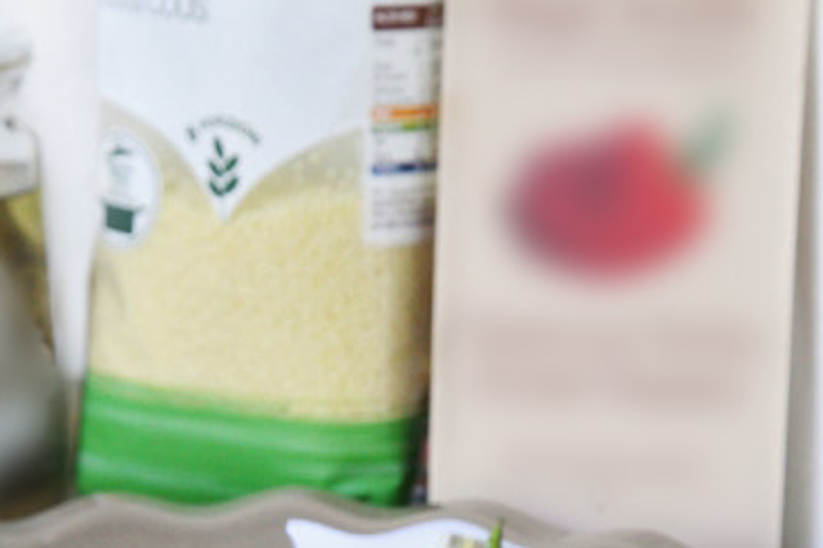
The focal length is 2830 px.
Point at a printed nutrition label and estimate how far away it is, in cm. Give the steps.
Position in the image: (403, 121)
Opposite edges: (396, 242), (412, 3)
Span in pixels = √((412 − 396)² + (242 − 3)²) = 240 px
Real span ≈ 6.6 cm
Distance = focal length × real span / span in pixels = 2830 × 6.6 / 240 = 77.8 cm
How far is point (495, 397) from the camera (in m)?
0.774
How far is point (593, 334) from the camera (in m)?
0.760
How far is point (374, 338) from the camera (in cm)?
78.7
